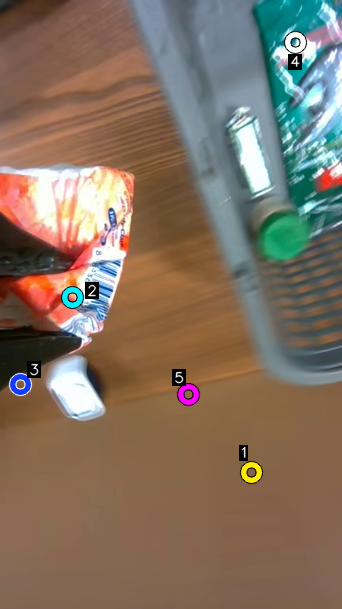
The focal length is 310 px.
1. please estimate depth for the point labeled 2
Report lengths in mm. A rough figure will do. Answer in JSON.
{"answer_mm": 86}
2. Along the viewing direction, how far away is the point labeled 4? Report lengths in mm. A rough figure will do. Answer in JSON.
{"answer_mm": 346}
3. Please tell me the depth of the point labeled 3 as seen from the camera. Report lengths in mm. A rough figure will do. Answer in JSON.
{"answer_mm": 770}
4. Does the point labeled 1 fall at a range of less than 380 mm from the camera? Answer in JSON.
{"answer": false}
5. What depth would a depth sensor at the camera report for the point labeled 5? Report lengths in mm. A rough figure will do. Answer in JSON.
{"answer_mm": 772}
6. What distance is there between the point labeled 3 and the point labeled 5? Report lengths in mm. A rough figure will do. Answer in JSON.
{"answer_mm": 421}
